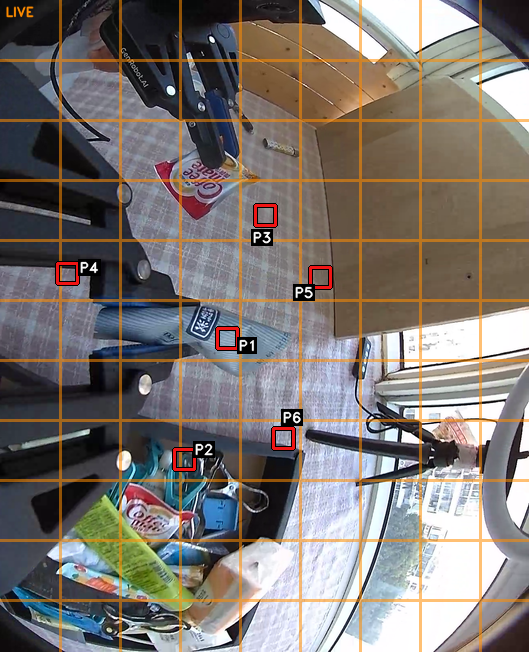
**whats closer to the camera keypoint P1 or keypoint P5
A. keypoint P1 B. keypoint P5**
A. keypoint P1

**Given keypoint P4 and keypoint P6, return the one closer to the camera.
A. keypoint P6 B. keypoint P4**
B. keypoint P4

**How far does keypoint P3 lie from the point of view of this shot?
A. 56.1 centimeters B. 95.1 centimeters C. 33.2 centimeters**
C. 33.2 centimeters

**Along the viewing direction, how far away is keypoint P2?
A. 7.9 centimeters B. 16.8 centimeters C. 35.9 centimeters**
B. 16.8 centimeters

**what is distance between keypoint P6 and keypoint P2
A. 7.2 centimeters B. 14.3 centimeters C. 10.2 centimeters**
B. 14.3 centimeters

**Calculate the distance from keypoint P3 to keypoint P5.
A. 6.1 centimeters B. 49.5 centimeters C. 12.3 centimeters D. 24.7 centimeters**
C. 12.3 centimeters

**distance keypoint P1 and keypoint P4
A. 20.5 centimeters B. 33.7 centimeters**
A. 20.5 centimeters

